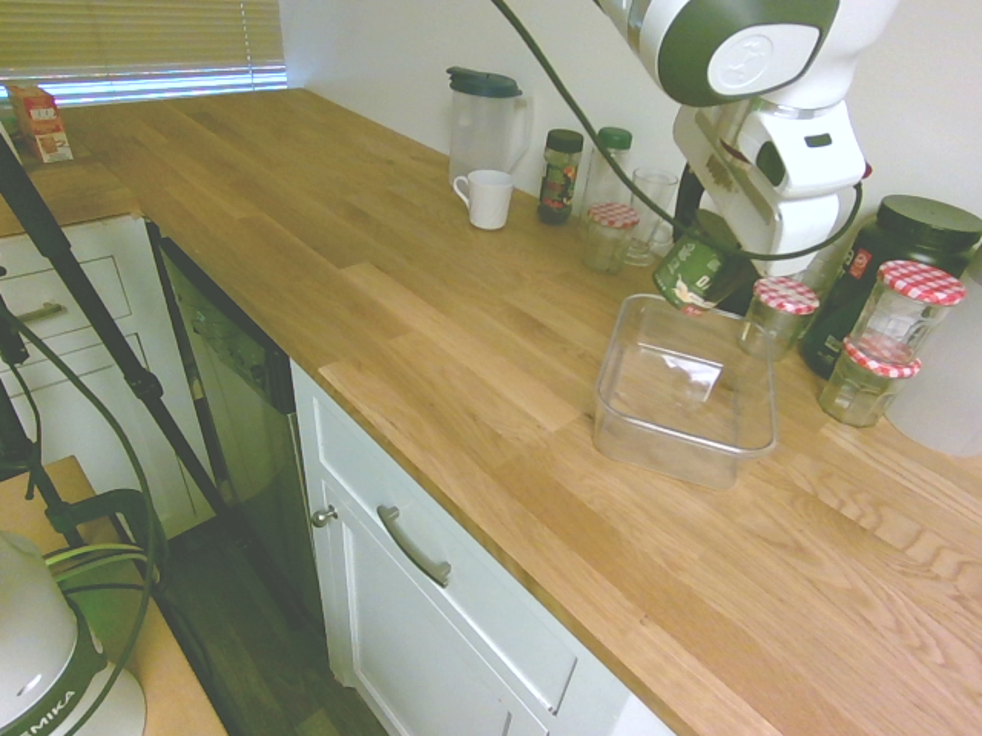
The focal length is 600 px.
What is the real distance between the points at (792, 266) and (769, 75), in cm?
16.3
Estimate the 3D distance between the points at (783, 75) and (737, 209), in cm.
15.1
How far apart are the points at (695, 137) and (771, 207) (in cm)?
12.1
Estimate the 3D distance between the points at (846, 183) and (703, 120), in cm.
15.7
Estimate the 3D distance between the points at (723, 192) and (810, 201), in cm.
9.8
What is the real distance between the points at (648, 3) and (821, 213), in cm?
20.1
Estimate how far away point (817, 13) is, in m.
0.347
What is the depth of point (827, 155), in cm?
42.9
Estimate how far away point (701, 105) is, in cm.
39.5
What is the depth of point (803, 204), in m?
0.444
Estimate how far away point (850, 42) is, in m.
0.386
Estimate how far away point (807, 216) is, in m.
0.447
